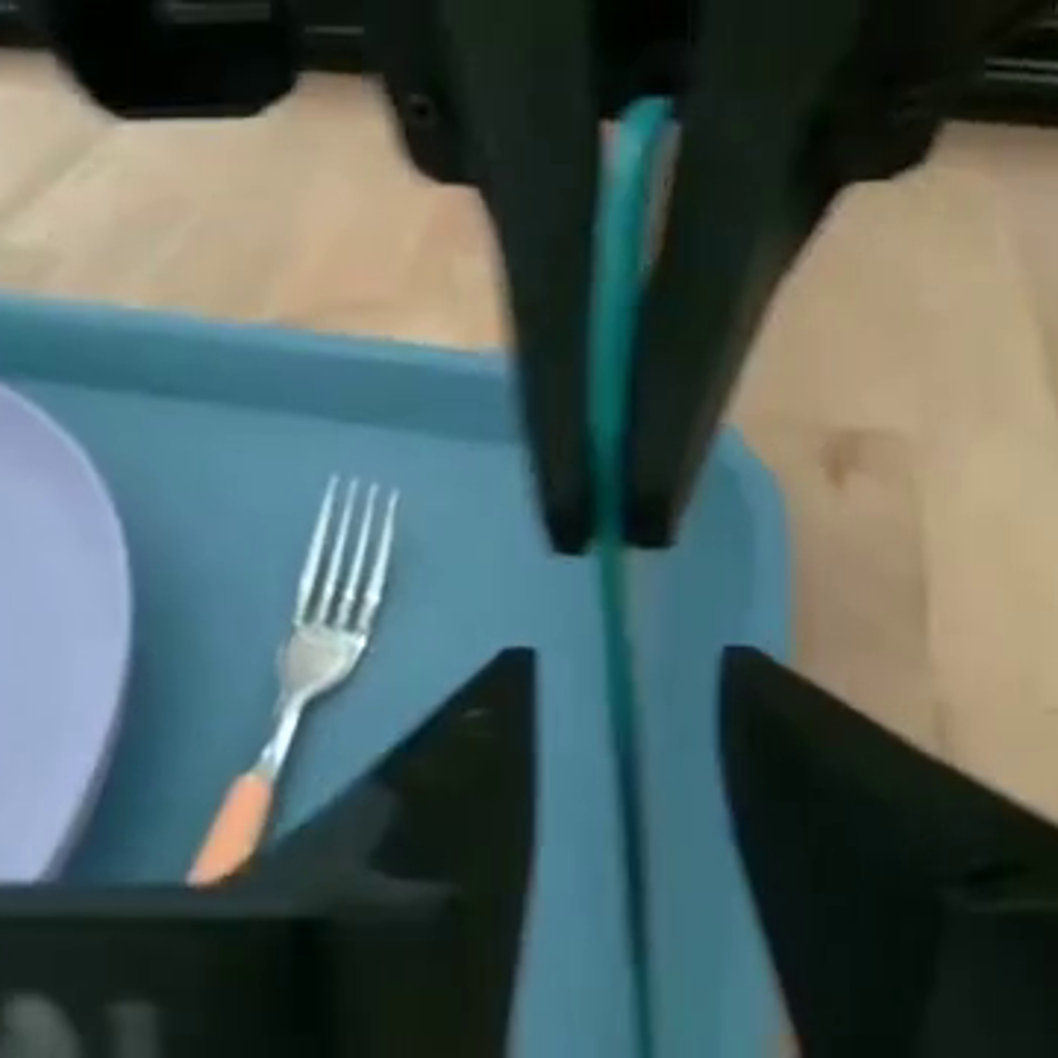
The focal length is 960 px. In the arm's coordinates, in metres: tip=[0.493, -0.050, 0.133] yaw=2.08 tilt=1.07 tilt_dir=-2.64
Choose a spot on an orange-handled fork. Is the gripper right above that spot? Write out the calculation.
Orange-handled fork: pixel (307, 692)
Spot straight below the gripper: (577, 1023)
Gap right in the picture ≈ -0.071 m
Gap up in the picture ≈ 0.081 m
Picture right, in the arm's axes = (cos(yaw), sin(yaw)) = (cos(2.08), sin(2.08)) = (-0.487, 0.873)
Picture up, in the arm's axes = (-sin(yaw), cos(yaw)) = (-0.873, -0.487)
Move = gap right · picture right + gap up · picture up = -0.071 · (-0.487, 0.873) + 0.081 · (-0.873, -0.487) = (-0.036, -0.101) m
Target = tip + move = (0.493, -0.050) + (-0.036, -0.101) = (0.457, -0.151) m
Length of the move = √((-0.036)² + (-0.101)²) = 0.107 m
Lined up (within 0.02 m)? 0.107 ≥ 0.02, so no
